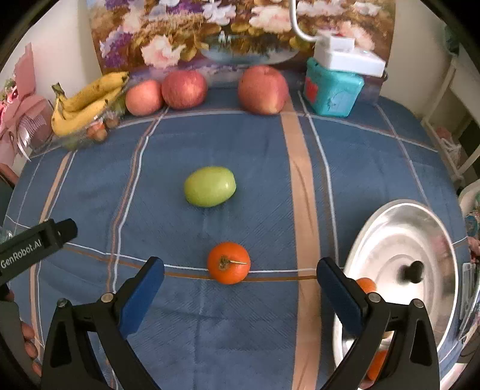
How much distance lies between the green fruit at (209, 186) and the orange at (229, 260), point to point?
69 mm.
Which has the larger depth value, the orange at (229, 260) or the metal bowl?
The metal bowl.
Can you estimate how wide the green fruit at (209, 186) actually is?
49 mm.
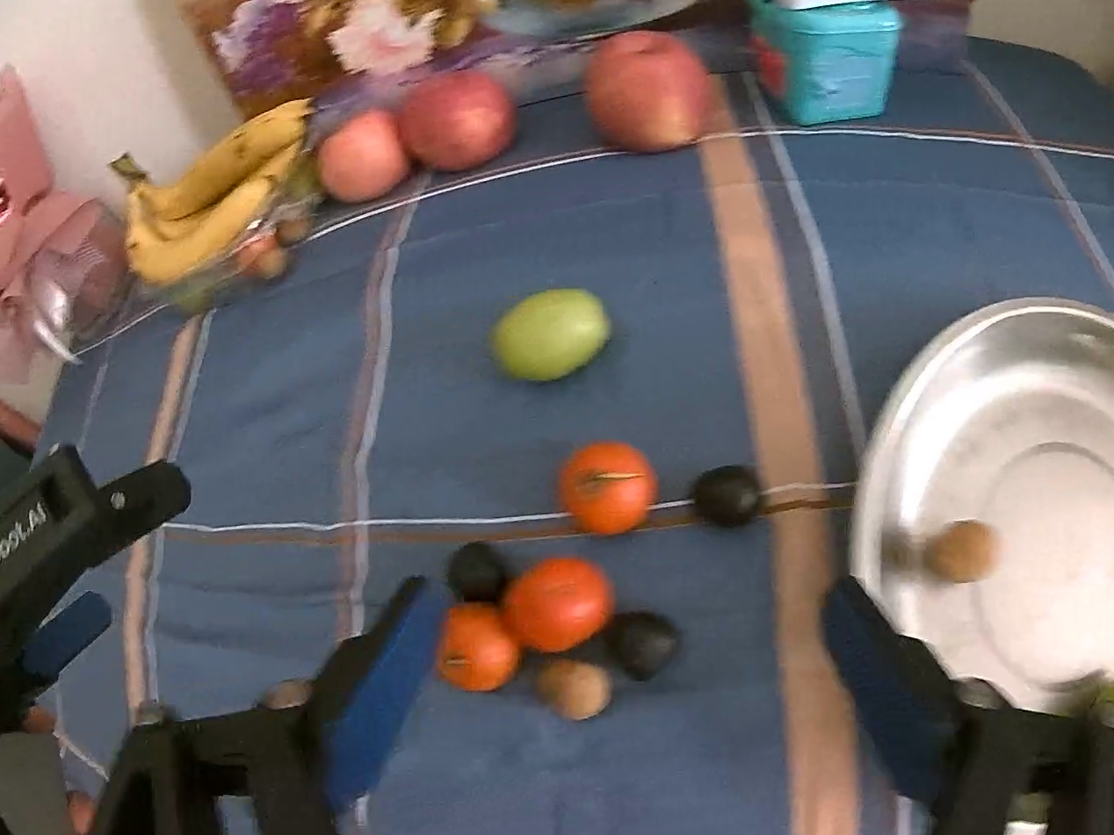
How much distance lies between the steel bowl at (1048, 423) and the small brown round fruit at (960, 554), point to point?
95 mm.
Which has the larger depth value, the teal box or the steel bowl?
The teal box.
